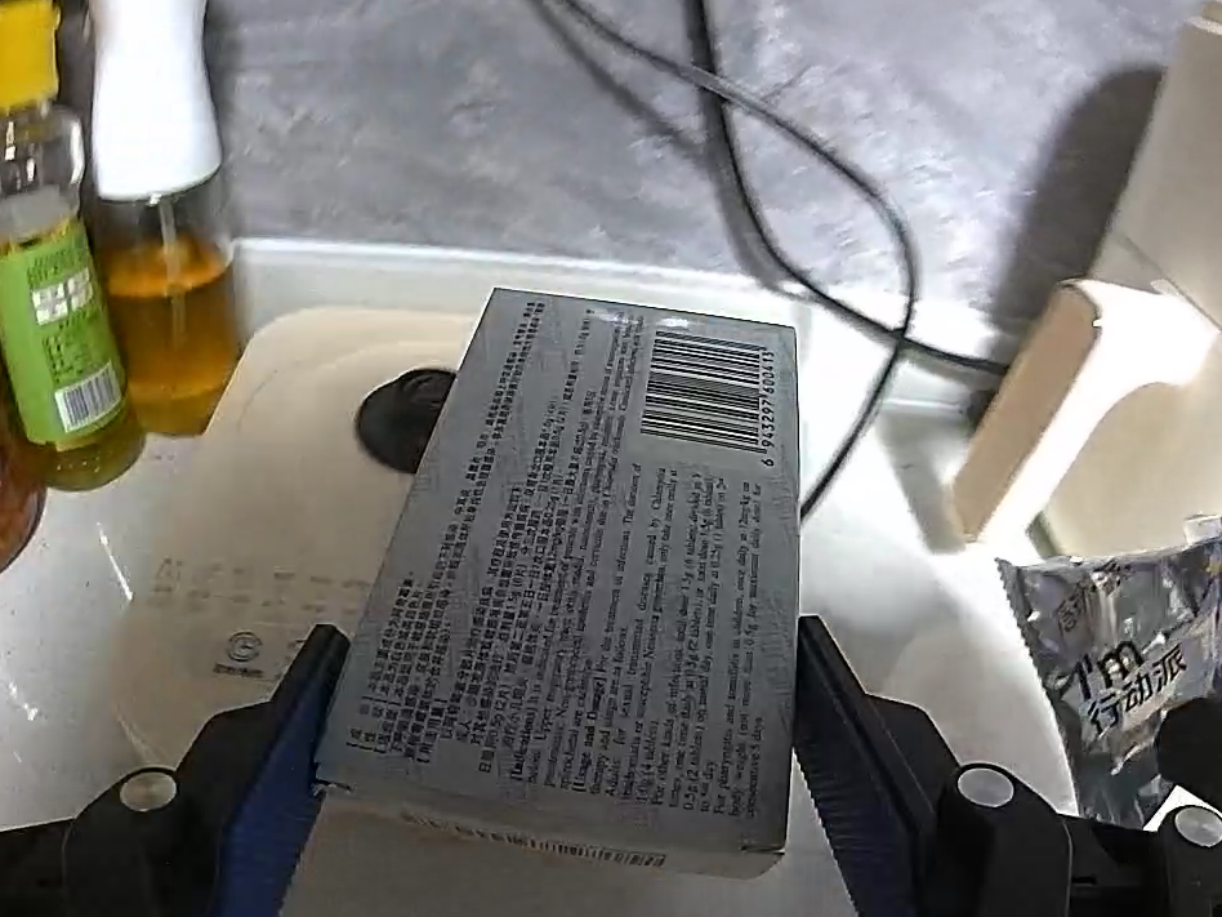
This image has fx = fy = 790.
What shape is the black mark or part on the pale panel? Round
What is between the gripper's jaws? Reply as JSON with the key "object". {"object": "grey printed carton"}
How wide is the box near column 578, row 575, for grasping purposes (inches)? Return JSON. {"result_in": 2.4}
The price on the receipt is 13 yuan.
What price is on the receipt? 13 yuan
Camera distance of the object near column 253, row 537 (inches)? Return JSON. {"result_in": 9.3}
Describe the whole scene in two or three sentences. A grey printed carton with a barcode sits between the two jaws of a gripper, above a white surface and a pale rounded panel. Bottles of yellowish and amber liquid stand on the left, and a shiny silver packet lies on the right. Dark cables run across the grey marbled background.
